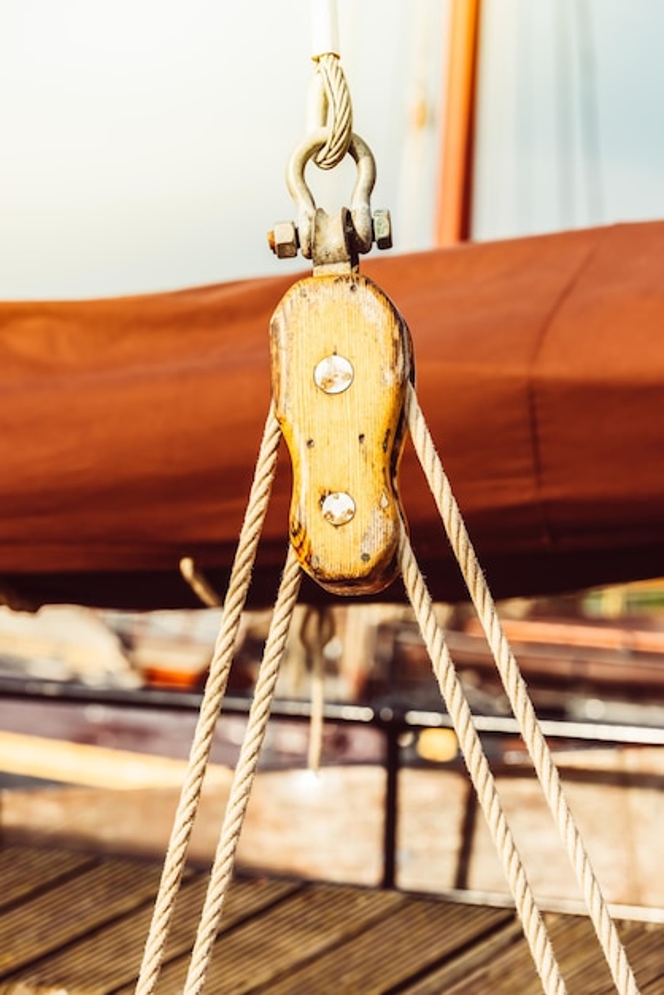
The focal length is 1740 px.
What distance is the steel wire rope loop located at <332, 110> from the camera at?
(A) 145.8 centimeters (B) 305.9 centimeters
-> (A)
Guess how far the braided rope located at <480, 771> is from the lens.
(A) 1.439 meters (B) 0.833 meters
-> (A)
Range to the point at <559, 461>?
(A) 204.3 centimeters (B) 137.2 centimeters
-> (A)
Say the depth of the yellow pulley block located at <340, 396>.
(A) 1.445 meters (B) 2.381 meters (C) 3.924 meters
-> (A)
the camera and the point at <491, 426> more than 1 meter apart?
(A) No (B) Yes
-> (B)
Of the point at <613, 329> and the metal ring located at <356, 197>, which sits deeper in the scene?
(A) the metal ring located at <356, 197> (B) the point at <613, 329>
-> (B)
